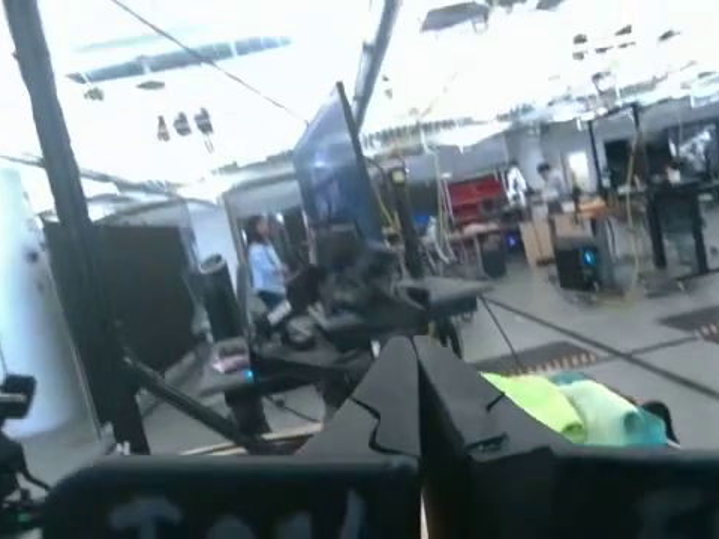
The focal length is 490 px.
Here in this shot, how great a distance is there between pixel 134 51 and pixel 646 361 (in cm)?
406.9

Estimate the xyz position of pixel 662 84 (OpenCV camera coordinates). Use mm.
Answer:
(2986, -1820, 4782)

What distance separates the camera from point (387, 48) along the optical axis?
136.28 inches

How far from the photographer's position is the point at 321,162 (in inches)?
53.84

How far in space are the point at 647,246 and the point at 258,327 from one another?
15.877 feet

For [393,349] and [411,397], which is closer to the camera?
[411,397]

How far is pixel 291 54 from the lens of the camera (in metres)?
3.82

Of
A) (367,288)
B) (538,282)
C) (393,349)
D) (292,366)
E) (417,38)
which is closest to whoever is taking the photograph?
(393,349)

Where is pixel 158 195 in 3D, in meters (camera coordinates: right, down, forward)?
(-1.790, -0.658, 4.324)

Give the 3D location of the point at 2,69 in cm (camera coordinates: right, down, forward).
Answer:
(-240.8, -134.7, 326.0)

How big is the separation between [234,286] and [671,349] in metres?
2.70

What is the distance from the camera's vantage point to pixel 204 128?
4.24 meters

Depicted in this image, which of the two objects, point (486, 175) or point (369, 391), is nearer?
point (369, 391)

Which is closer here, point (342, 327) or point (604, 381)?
point (342, 327)

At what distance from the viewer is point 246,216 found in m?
4.36

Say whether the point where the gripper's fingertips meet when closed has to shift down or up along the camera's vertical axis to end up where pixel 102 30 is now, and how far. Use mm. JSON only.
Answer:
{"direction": "up", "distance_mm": 1646}

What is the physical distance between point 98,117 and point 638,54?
5006 mm

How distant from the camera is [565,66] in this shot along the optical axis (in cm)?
470.9

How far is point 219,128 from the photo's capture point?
4242mm

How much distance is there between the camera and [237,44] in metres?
3.64

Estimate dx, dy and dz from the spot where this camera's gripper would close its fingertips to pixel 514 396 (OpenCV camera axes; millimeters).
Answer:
(219, 168, 610)

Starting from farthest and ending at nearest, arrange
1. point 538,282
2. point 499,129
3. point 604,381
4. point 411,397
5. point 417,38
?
1. point 538,282
2. point 499,129
3. point 417,38
4. point 604,381
5. point 411,397

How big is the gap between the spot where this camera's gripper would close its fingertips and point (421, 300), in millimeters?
664

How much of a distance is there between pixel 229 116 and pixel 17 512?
12.801 feet

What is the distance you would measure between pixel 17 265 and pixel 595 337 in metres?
4.39

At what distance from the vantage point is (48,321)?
12.366ft

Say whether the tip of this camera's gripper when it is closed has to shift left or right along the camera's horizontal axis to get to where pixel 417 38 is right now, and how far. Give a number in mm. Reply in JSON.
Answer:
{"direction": "right", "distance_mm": 523}
